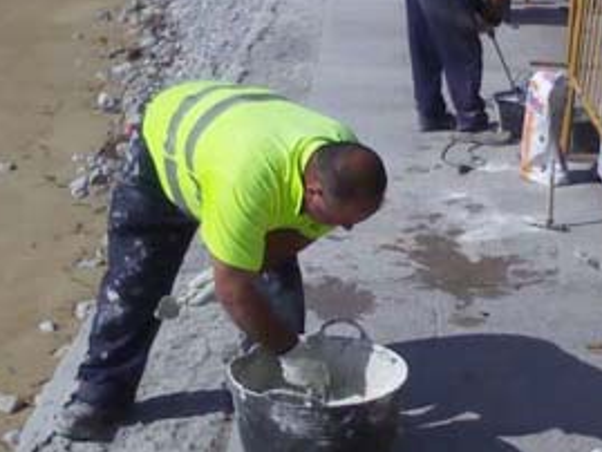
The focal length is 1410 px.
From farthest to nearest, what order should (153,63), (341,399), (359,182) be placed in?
(153,63)
(341,399)
(359,182)

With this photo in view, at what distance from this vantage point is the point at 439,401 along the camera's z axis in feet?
16.6

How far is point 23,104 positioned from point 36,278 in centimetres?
536

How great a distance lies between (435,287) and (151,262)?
5.59ft

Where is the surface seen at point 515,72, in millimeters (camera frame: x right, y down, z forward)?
(1641, -1171, 10676)

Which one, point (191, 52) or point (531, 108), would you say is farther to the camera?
point (191, 52)

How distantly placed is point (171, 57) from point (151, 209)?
973 cm

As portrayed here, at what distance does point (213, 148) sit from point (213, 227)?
0.25 meters

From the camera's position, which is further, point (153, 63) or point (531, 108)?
point (153, 63)

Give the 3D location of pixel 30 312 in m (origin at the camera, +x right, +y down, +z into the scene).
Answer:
(-1.50, 0.48, 7.92)

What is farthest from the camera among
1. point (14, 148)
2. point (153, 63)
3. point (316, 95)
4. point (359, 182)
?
point (153, 63)

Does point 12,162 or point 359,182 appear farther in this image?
point 12,162

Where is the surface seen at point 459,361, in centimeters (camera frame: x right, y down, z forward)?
(61, 52, 541)

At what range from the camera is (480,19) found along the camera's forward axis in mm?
8639

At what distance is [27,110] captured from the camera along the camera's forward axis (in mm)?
13278

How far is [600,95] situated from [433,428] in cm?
297

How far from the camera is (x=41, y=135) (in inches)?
484

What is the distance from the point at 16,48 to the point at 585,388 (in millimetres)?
12275

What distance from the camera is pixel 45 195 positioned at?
408 inches

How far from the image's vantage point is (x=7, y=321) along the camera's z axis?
25.7 ft

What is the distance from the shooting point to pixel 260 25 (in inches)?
502

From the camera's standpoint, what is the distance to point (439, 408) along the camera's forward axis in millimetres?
5013

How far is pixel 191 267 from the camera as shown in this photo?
662 centimetres
